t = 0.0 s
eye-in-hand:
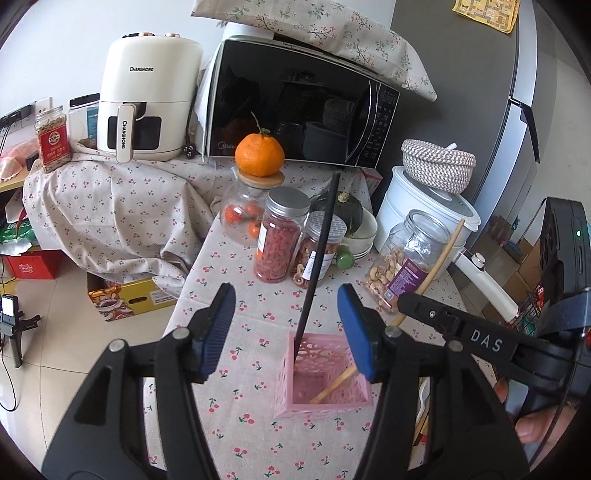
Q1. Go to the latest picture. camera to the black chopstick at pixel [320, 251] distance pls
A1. 0.136 m

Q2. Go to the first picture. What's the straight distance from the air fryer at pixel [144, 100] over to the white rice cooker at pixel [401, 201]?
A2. 0.547 m

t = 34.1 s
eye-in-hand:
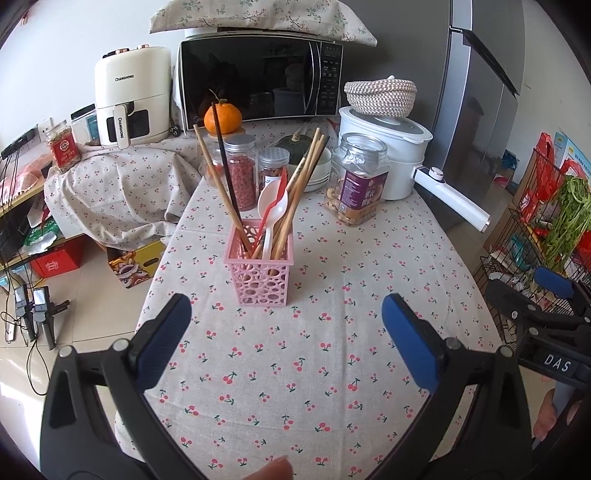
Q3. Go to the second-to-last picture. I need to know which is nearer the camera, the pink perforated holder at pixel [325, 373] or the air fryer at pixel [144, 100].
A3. the pink perforated holder

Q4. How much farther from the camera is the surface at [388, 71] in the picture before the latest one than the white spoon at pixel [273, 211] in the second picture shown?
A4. 0.120 m

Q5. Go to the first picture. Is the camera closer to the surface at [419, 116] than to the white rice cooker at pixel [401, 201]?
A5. no

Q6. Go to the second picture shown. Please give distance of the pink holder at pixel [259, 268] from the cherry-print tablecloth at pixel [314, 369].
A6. 0.143 m

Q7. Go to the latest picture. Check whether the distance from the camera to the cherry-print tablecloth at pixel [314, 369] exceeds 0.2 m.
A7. yes

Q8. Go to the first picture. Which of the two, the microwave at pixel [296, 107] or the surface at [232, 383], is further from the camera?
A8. the microwave at pixel [296, 107]

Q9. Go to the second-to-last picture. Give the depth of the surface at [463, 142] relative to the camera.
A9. 0.458 m

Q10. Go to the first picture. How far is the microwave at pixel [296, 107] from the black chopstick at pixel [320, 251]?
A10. 0.386 m

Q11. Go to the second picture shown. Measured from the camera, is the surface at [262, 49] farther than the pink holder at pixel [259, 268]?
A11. yes

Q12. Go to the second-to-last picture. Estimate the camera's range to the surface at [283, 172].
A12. 0.539 m

